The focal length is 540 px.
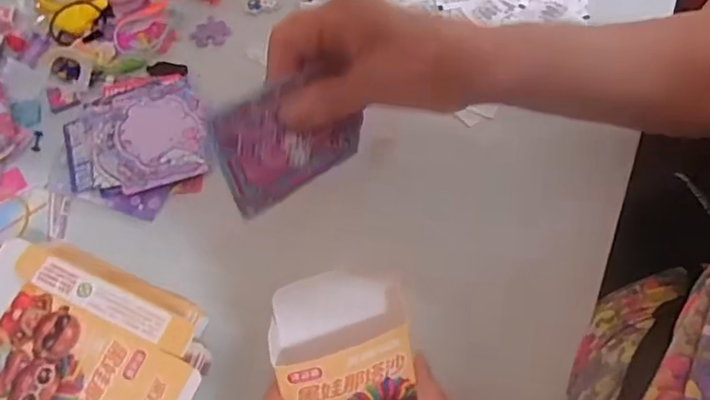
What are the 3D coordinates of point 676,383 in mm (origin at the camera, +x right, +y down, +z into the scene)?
(143, 82, 242)

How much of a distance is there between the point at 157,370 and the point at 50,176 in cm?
19.1

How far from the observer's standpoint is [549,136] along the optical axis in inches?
14.72

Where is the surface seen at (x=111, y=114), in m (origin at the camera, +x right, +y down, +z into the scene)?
(-0.182, -0.063, 0.405)

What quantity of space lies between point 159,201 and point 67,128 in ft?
0.325

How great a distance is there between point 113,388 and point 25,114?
0.244 metres

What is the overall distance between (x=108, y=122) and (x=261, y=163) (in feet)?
0.578

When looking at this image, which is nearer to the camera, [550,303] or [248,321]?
[248,321]

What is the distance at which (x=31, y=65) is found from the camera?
43.7 centimetres

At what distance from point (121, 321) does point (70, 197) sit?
0.136 m

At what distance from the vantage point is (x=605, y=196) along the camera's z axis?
1.219ft

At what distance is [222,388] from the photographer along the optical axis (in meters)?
0.325

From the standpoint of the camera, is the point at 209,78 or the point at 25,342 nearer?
the point at 25,342

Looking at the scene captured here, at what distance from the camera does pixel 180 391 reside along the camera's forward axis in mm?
279

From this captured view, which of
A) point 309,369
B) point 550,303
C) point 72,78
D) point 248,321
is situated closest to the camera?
point 309,369

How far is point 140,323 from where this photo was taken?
0.295 meters

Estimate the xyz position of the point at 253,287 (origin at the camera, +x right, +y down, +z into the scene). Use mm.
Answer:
(-68, 58, 362)

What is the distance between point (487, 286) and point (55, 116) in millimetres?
349

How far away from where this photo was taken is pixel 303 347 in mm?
263

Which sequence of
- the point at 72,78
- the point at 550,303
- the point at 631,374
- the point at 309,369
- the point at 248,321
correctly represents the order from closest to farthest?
the point at 309,369 → the point at 631,374 → the point at 248,321 → the point at 550,303 → the point at 72,78

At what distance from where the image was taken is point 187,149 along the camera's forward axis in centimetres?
38.8

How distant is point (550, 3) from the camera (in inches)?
16.99

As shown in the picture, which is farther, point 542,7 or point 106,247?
point 542,7
